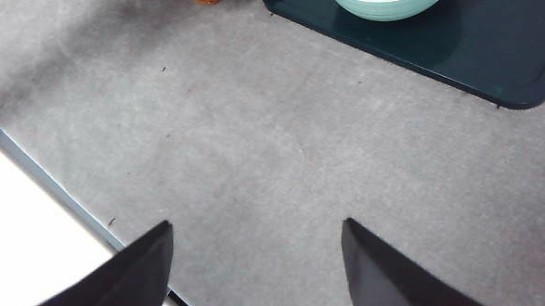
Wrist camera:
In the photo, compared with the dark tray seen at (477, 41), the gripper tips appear lower.
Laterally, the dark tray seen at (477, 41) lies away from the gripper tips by 17.5 cm to the right.
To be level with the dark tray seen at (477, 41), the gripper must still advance 23.1 cm.
